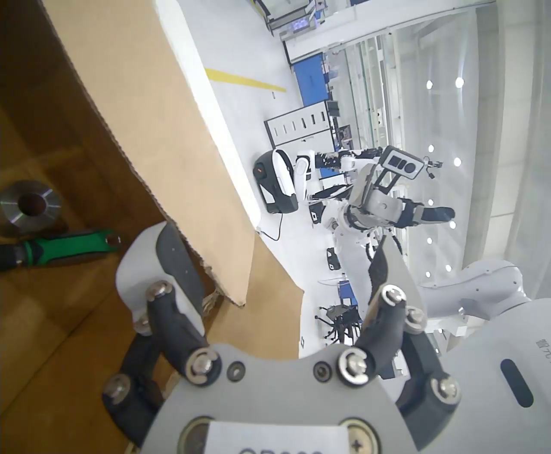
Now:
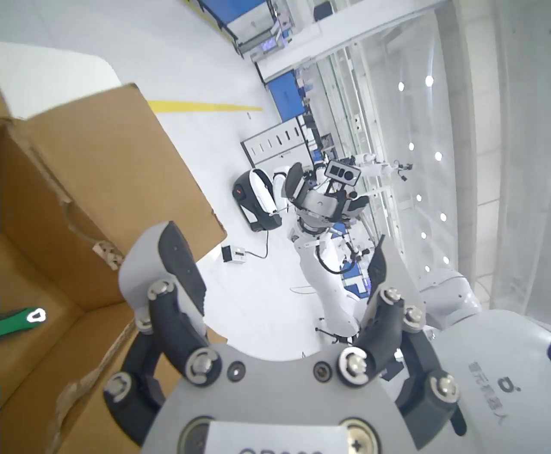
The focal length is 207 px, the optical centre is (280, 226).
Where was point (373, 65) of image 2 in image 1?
[404, 58]
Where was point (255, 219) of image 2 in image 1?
[272, 200]
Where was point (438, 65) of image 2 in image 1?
[471, 68]
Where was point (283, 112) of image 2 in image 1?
[306, 97]
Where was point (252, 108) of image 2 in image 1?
[277, 88]
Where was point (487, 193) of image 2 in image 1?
[502, 206]
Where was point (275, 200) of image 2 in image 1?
[294, 184]
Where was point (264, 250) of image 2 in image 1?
[277, 232]
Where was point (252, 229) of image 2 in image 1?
[267, 210]
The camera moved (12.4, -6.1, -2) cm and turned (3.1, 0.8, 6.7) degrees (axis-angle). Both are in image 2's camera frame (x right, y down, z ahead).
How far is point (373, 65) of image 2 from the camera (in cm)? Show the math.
Same point in image 1: (404, 58)
Lens distortion: too large to triangulate
Depth ≈ 483.4 cm
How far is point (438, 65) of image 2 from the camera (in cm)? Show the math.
Same point in image 1: (471, 68)
Lens distortion: too large to triangulate
Depth ≈ 399.3 cm
